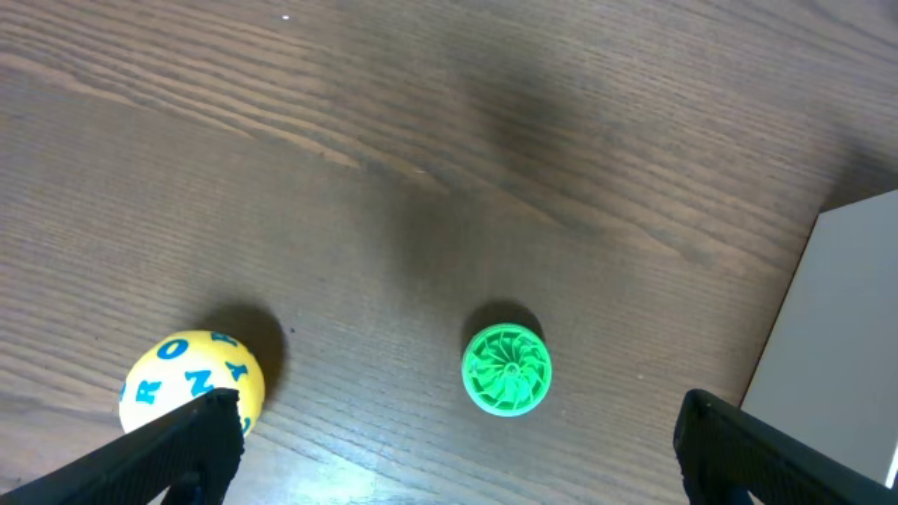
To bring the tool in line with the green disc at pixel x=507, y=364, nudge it right.
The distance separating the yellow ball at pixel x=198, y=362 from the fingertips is 6.9 inches.
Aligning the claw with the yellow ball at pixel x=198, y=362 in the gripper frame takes 4.8 inches left and 2.8 inches down.
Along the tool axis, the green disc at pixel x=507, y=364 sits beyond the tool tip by 5.2 inches.
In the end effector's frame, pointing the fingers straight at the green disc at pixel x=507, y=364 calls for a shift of 1.2 inches right and 3.8 inches down.
